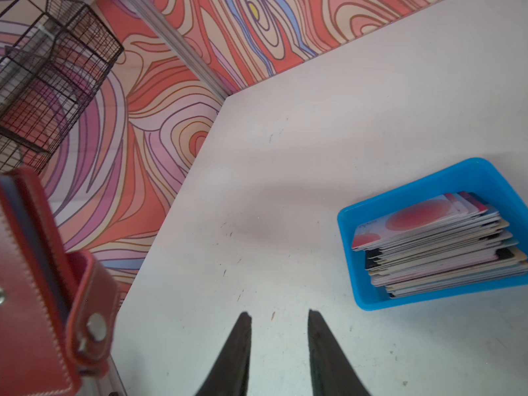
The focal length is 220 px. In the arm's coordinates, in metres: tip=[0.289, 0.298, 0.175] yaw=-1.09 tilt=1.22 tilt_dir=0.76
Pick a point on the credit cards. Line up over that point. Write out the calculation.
Credit cards: pixel (442, 240)
Spot straight below the gripper: (382, 352)
Error right in the image ≈ 0.075 m
Error up in the image ≈ 0.062 m
Image right, in the arm's axes = (cos(yaw), sin(yaw)) = (cos(-1.09), sin(-1.09)) = (0.462, -0.887)
Image up, in the arm's axes = (-sin(yaw), cos(yaw)) = (0.887, 0.462)
Move = error right * image right + error up * image up = 0.075 * (0.462, -0.887) + 0.062 * (0.887, 0.462) = (0.090, -0.038) m
Goal = tip + move = (0.289, 0.298) + (0.090, -0.038) = (0.379, 0.260) m
Length of the move = sqrt(0.090^2 + (-0.038)^2) = 0.098 m
Lined up before moving (within 0.02 m)? 0.098 >= 0.02, so no
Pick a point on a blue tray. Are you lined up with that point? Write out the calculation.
Blue tray: pixel (516, 216)
Spot straight below the gripper: (382, 352)
Error right in the image ≈ 0.123 m
Error up in the image ≈ 0.067 m
Image right, in the arm's axes = (cos(yaw), sin(yaw)) = (cos(-1.09), sin(-1.09)) = (0.462, -0.887)
Image up, in the arm's axes = (-sin(yaw), cos(yaw)) = (0.887, 0.462)
Move = error right * image right + error up * image up = 0.123 * (0.462, -0.887) + 0.067 * (0.887, 0.462) = (0.116, -0.078) m
Goal = tip + move = (0.289, 0.298) + (0.116, -0.078) = (0.405, 0.220) m
Length of the move = sqrt(0.116^2 + (-0.078)^2) = 0.140 m
Lined up (within 0.02 m)? 0.140 >= 0.02, so no
